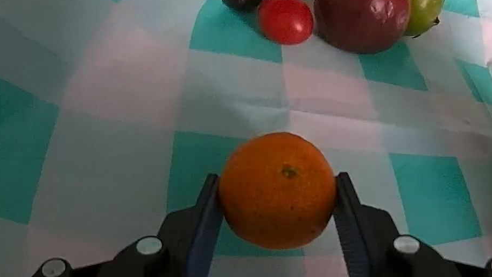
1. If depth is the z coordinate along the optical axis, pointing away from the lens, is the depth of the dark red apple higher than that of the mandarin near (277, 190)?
yes
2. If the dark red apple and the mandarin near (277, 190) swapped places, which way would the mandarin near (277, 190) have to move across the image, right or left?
right
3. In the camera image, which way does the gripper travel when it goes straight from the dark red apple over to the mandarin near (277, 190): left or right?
left
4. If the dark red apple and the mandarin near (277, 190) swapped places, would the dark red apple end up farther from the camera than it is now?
no
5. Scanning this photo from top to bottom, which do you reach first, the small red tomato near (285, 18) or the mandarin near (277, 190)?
the small red tomato
